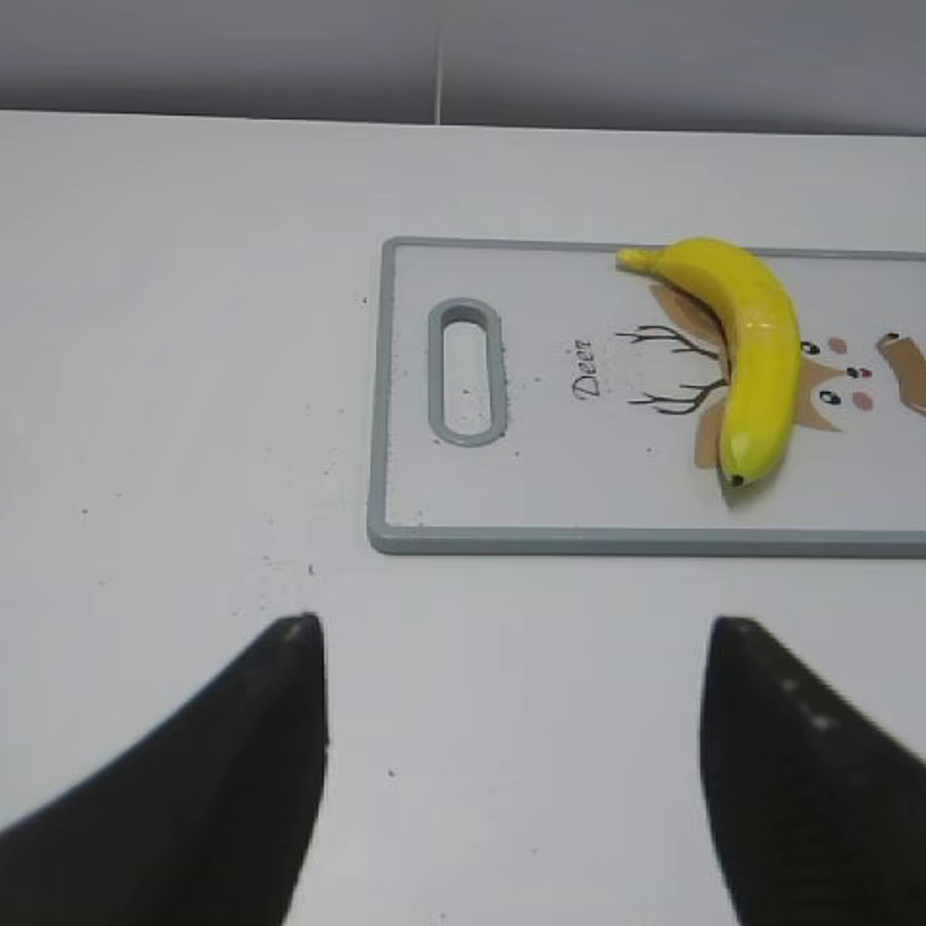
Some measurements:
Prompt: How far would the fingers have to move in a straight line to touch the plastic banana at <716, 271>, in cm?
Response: 43.1 centimeters

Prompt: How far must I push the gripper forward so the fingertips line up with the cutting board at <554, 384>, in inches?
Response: 14.5 inches

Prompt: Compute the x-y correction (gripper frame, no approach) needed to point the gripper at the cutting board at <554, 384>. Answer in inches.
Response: Right: 1.0 inches, down: 2.9 inches

